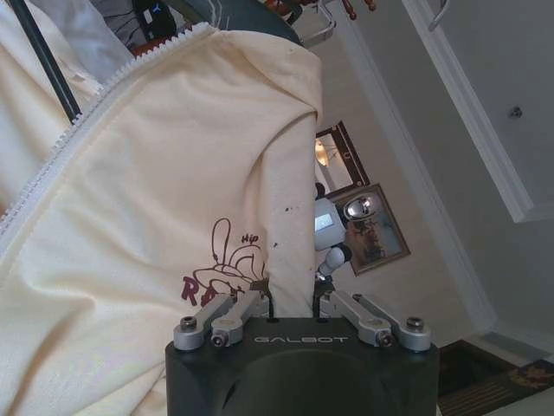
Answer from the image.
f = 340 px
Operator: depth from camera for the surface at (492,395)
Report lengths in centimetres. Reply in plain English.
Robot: The depth of the surface at (492,395) is 230.0 centimetres.
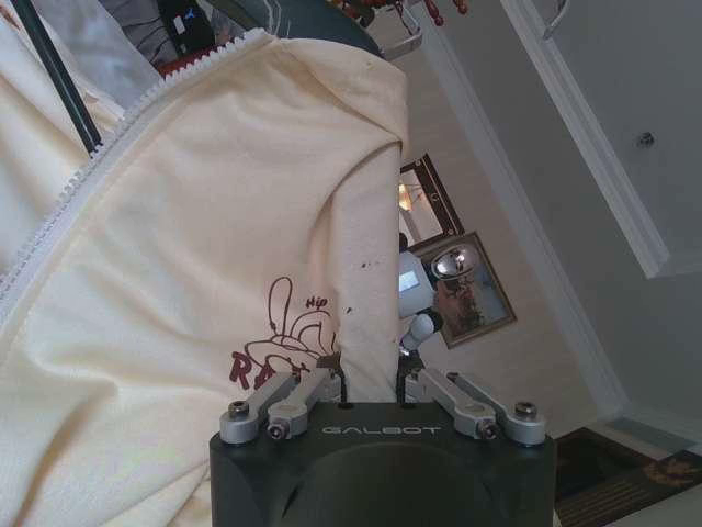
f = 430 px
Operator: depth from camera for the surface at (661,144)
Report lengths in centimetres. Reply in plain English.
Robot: The depth of the surface at (661,144) is 223.5 centimetres.
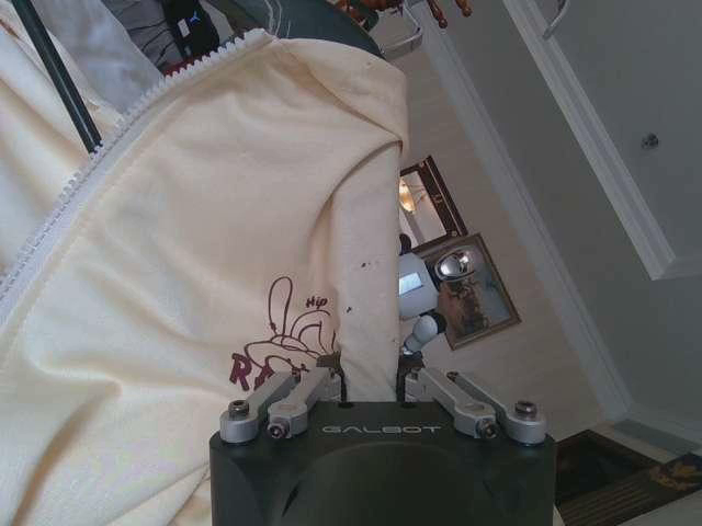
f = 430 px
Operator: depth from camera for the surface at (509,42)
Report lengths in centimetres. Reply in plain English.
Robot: The depth of the surface at (509,42) is 295.4 centimetres.
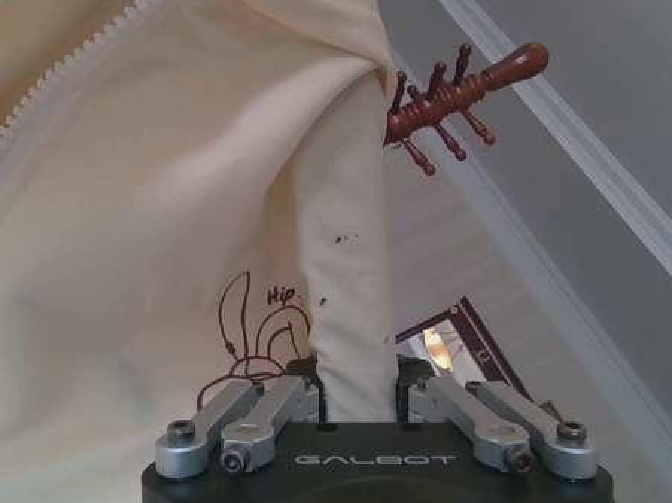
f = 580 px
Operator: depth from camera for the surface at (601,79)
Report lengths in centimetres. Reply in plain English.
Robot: The depth of the surface at (601,79) is 256.9 centimetres.
